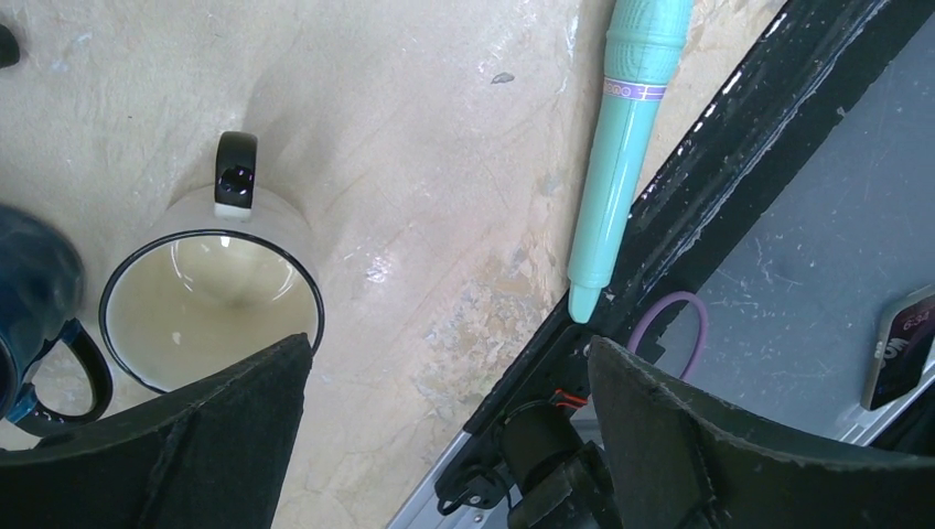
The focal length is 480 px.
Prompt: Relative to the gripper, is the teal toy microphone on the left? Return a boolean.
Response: False

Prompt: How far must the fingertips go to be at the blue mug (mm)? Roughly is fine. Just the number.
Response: 214

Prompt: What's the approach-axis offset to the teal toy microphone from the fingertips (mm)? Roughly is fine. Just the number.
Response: 189

